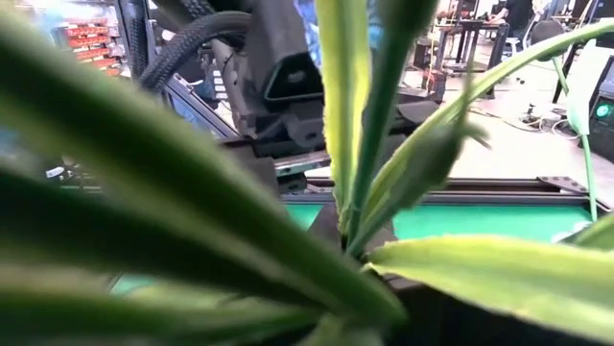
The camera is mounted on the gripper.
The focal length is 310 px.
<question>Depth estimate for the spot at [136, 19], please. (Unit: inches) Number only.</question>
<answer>17.5</answer>
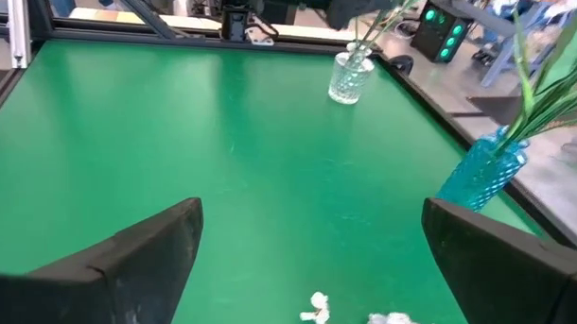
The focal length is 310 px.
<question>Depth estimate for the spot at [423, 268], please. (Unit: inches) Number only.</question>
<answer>14.0</answer>
